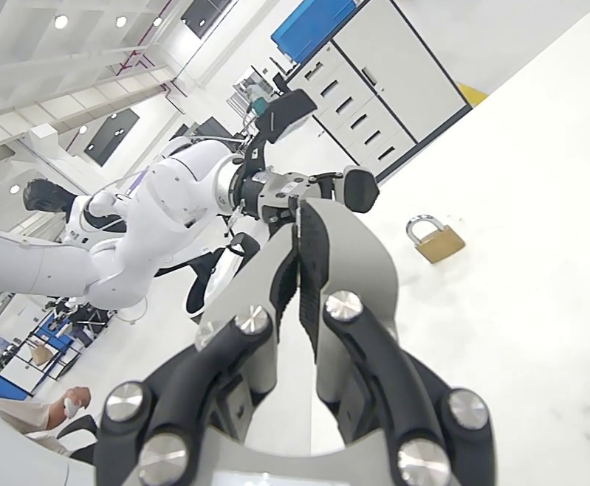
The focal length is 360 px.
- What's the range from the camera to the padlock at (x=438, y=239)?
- It's roughly 15.7 inches from the lens.
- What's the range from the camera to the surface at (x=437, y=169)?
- It's roughly 21.2 inches from the lens.
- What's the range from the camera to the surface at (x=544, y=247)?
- It's roughly 12.5 inches from the lens.
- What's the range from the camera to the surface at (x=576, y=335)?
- It's roughly 9.9 inches from the lens.
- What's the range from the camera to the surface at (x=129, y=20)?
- It's roughly 222.2 inches from the lens.
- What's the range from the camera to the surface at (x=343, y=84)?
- It's roughly 75.5 inches from the lens.
